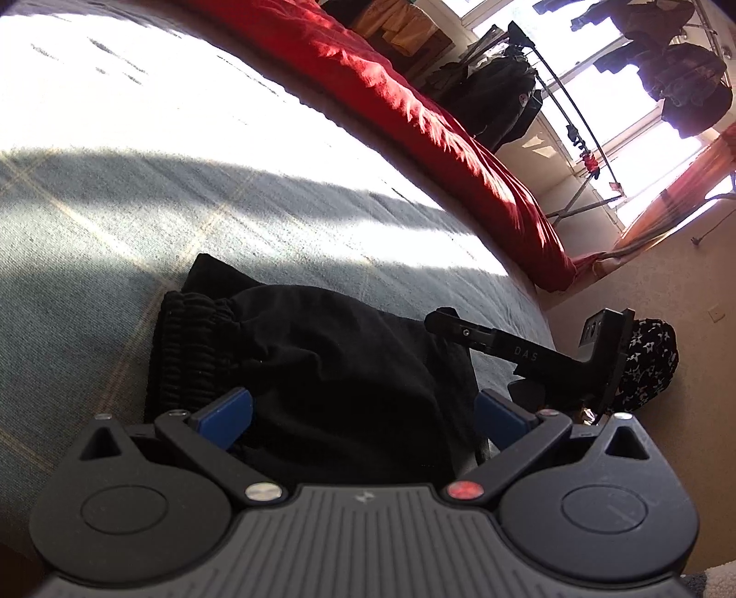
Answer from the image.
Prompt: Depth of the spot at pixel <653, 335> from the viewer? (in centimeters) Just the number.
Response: 104.3

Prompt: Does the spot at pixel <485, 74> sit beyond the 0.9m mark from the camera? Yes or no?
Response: Yes.

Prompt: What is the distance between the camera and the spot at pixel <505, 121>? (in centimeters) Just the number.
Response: 137.1

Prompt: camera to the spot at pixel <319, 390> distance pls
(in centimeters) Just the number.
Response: 20.3

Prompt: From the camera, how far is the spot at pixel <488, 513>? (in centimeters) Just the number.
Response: 5.1

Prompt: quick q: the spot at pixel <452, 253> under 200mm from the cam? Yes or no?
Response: No.

